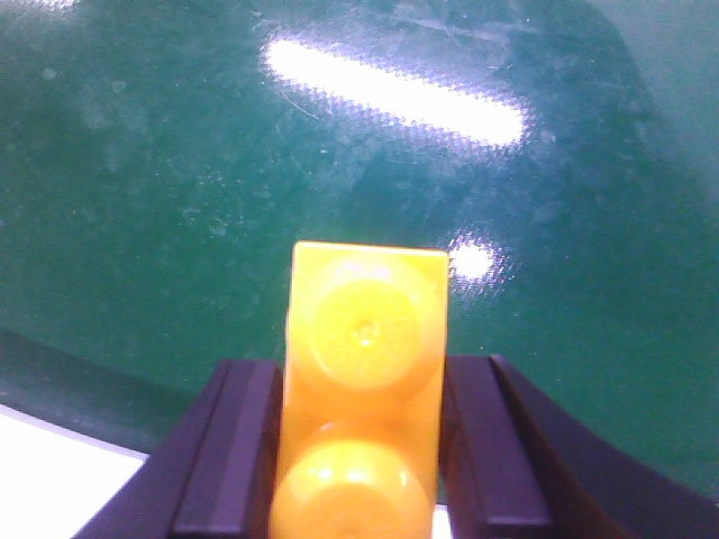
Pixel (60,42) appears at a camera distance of 33.6 centimetres.
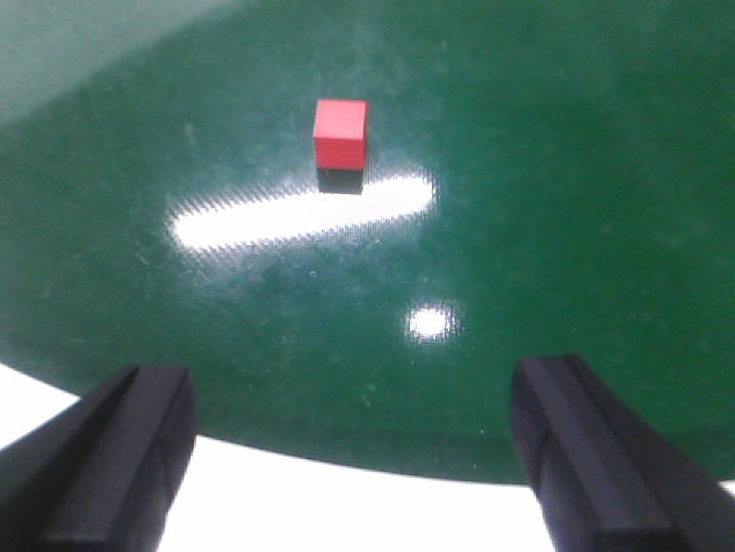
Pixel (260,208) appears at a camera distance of 39.8 centimetres.
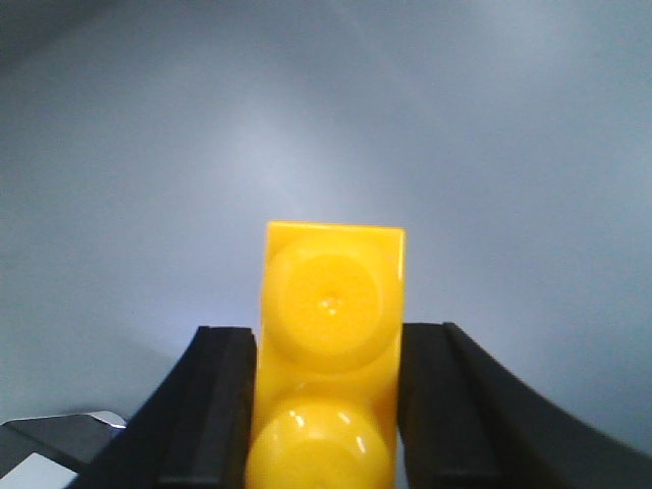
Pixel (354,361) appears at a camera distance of 11.1 centimetres.
